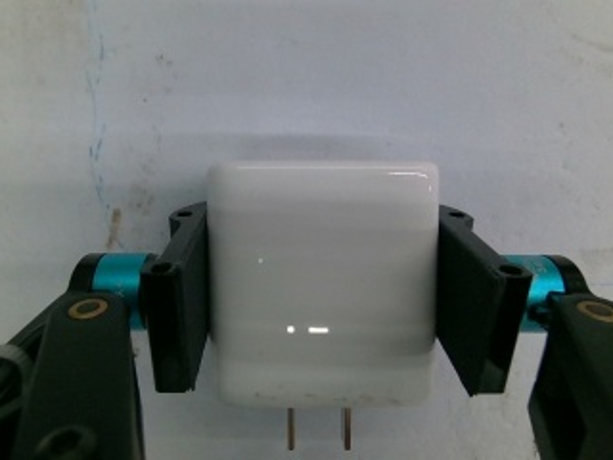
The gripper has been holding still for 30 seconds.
Can you tell if the glossy white plug adapter near (324, 288) is more than 0.11 m away from the camera? (Y/N)
N

closest to cam between the spot at pixel (336, 307) and the spot at pixel (10, 296)?
the spot at pixel (336, 307)

What depth would a depth sensor at the camera report for the spot at pixel (213, 146)?
approx. 0.105 m

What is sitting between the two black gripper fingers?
A white plug adapter

what is distance of the spot at pixel (186, 125) to the camera
approx. 0.104 m

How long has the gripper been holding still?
30 seconds

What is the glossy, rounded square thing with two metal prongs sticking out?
It is a white power plug adapter.

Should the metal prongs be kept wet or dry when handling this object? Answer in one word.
Dry

